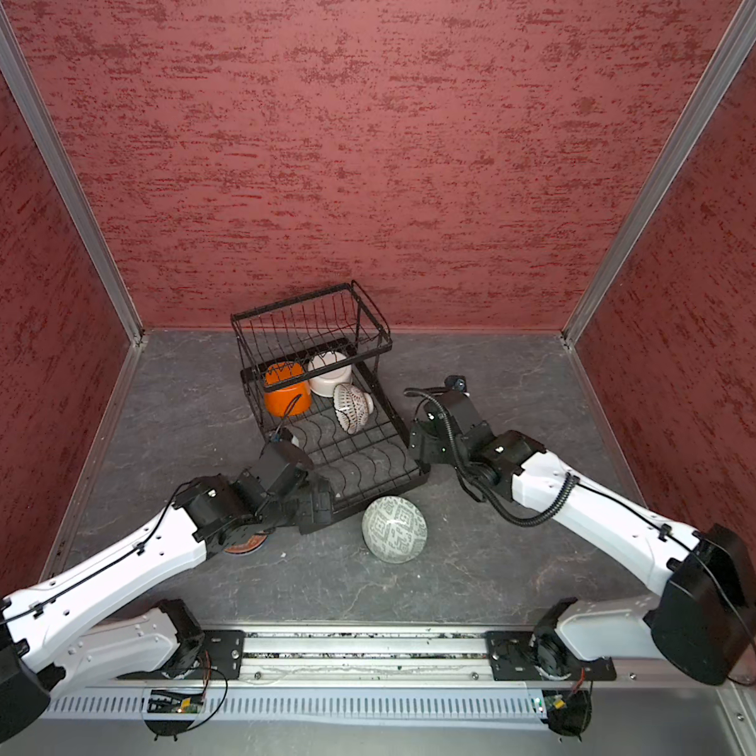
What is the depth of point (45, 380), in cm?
88.7
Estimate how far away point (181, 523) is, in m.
0.50
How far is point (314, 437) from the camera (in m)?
1.02
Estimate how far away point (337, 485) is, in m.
0.95
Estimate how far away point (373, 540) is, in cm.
84.1
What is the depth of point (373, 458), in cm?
98.5
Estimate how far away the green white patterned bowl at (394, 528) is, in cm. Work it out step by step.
Endpoints: (370, 504), (419, 553)
Real size ≈ 12.2 cm
Size in the image = √((419 − 370)² + (553 − 504)²) = 69 px
Focal length ≈ 460 px
Distance = focal length × real size / size in the image = 460 × 12.2 / 69 = 81.3 cm
